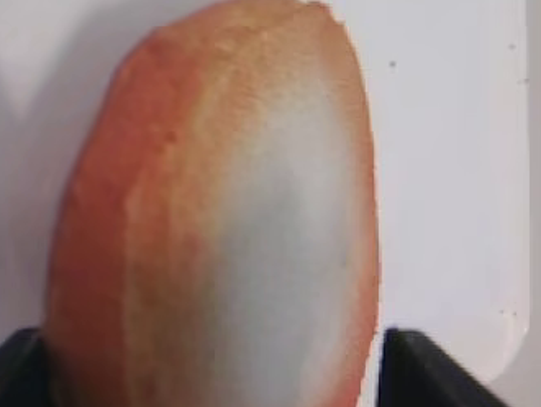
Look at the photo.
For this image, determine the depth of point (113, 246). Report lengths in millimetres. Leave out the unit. 106
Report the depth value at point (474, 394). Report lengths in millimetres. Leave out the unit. 98
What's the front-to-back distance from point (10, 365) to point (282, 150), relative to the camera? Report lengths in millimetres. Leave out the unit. 26
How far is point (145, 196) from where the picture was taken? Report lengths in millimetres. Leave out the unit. 106
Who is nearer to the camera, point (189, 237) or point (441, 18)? point (189, 237)
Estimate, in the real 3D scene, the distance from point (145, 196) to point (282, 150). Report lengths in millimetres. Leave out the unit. 28
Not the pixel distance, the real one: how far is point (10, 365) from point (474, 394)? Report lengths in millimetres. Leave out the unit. 57
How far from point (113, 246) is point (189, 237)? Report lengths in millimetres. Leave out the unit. 10
